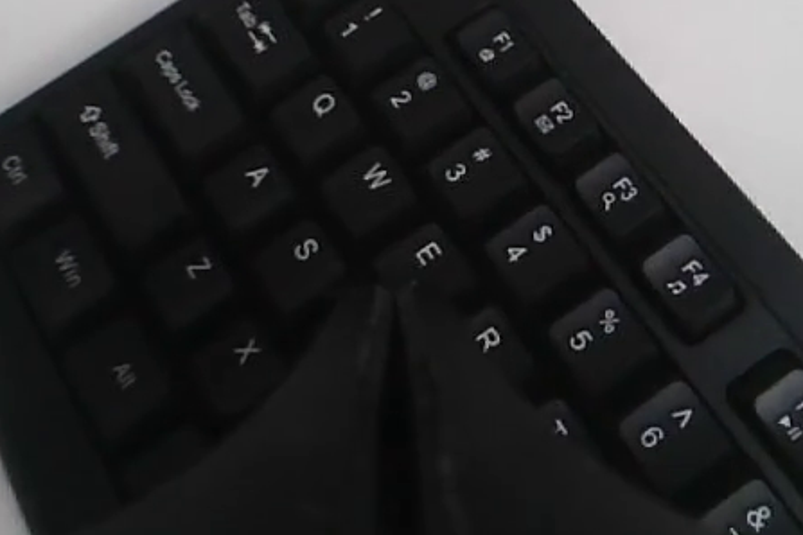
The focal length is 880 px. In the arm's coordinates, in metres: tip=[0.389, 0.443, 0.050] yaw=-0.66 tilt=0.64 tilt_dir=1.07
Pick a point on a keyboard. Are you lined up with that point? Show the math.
Keyboard: at (379, 103)
Spot straight below the gripper: (414, 396)
Gap right in the image ≈ -0.007 m
Gap up in the image ≈ 0.056 m
Image right, in the arm's axes = (cos(yaw), sin(yaw)) = (cos(-0.66), sin(-0.66)) = (0.790, -0.613)
Image up, in the arm's axes = (-sin(yaw), cos(yaw)) = (0.613, 0.790)
Move = gap right × image right + gap up × image up = -0.007 × (0.790, -0.613) + 0.056 × (0.613, 0.790) = (0.029, 0.049) m
Target = tip + move = (0.389, 0.443) + (0.029, 0.049) = (0.418, 0.492) m
Distance to move = √(0.029² + 0.049²) = 0.057 m
Lined up (within 0.02 m)? 0.057 ≥ 0.02, so no
